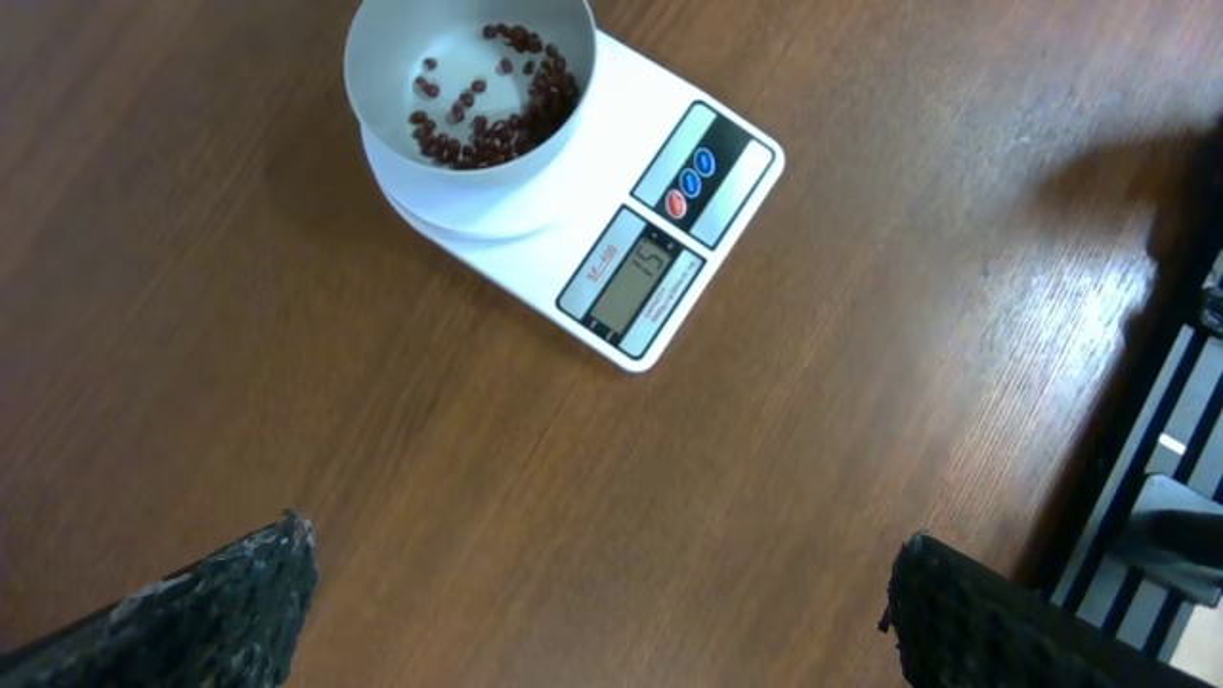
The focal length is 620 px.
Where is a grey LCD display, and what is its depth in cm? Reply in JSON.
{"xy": [643, 268], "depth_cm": 33.6}
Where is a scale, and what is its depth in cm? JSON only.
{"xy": [604, 237], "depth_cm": 33.6}
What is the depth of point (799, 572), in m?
0.325
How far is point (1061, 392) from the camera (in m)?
0.333
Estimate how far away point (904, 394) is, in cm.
33.7
